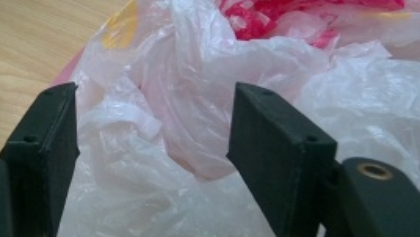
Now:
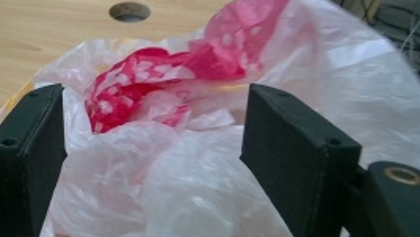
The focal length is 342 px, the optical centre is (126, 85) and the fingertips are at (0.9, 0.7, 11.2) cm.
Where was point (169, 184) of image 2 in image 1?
[335, 106]
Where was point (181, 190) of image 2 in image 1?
[352, 115]
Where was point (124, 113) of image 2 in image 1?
[258, 31]
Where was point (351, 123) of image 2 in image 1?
out of view
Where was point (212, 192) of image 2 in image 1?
[396, 121]
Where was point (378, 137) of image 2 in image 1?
out of view
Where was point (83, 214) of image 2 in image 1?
[212, 132]
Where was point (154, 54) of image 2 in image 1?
out of view
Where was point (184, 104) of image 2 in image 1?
[330, 29]
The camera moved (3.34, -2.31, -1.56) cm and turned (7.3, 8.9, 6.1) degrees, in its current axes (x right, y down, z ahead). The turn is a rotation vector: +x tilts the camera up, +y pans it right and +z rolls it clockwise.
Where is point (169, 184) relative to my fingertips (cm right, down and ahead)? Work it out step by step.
Match in image 1: (335, 106)
Lens distortion: small
Corrected for the turn = (335, 106) rotated by (-7.3, -8.9, -6.1) degrees = (273, 129)
Shift in x = 273 - 169 = 104 px
Pixels from centre = 273 - 126 = 147 px
Depth = (focal length * move right - pixels from centre * move ahead) / shift = (342 * 3.34 - 147 * (-1.56)) / 104 = (1142.28 - (-229.32)) / 104 = 1371.6 / 104 = 13.2 cm
Right of the camera = (x - centre x) * depth / focal length = (169 - 126) * 13.2 / 342 = 1.7 cm
Down from the camera = (y - centre y) * depth / focal length = (184 - 85) * 13.2 / 342 = 3.8 cm
From the fingertips = (right, down, depth) - fingertips = (1.7, 3.8, 13.2) - (0.9, 0.7, 11.2) = (0.8, 3.1, 2.0) cm
Between the fingers? no
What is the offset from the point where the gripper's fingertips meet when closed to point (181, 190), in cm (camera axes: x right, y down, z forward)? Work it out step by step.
Match in image 1: (352, 115)
Lens distortion: small
Corrected for the turn = (352, 115) rotated by (-7.3, -8.9, -6.1) degrees = (289, 135)
Shift in x = 289 - 181 = 108 px
Pixels from centre = 289 - 126 = 163 px
Depth = (focal length * move right - pixels from centre * move ahead) / shift = (342 * 3.34 - 163 * (-1.56)) / 108 = (1142.28 - (-254.28)) / 108 = 1396.56 / 108 = 12.9 cm
Right of the camera = (x - centre x) * depth / focal length = (181 - 126) * 12.9 / 342 = 2.1 cm
Down from the camera = (y - centre y) * depth / focal length = (190 - 85) * 12.9 / 342 = 4.0 cm
From the fingertips = (right, down, depth) - fingertips = (2.1, 4.0, 12.9) - (0.9, 0.7, 11.2) = (1.2, 3.3, 1.7) cm
Between the fingers? no
